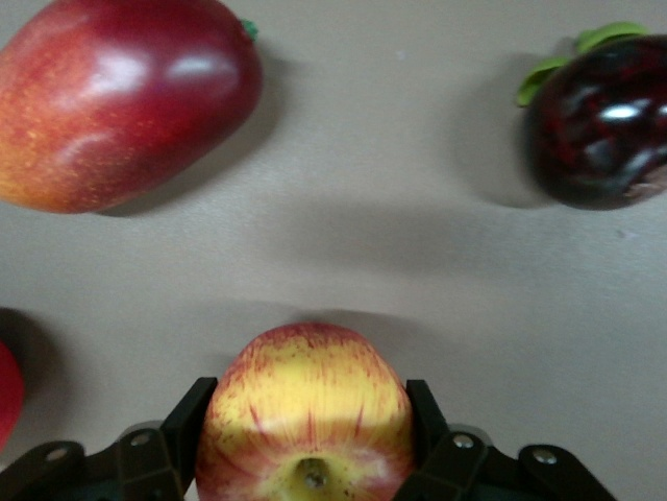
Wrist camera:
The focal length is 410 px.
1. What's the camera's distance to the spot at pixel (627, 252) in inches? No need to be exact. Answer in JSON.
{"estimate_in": 7}
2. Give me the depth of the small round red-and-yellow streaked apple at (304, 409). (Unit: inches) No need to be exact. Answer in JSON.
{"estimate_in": 4}
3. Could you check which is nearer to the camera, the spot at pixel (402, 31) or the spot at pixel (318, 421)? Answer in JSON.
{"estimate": "spot at pixel (318, 421)"}
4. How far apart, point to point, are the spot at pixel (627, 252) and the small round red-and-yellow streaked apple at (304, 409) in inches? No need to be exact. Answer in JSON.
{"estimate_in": 6}
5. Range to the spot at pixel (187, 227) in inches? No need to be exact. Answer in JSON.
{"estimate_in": 7}
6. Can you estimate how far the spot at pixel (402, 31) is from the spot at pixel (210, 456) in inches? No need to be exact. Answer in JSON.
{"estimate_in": 7}
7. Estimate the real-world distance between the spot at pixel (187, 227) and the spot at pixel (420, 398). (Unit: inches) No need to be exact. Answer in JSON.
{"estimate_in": 5}
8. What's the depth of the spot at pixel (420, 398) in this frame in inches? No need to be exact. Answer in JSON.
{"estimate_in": 5}
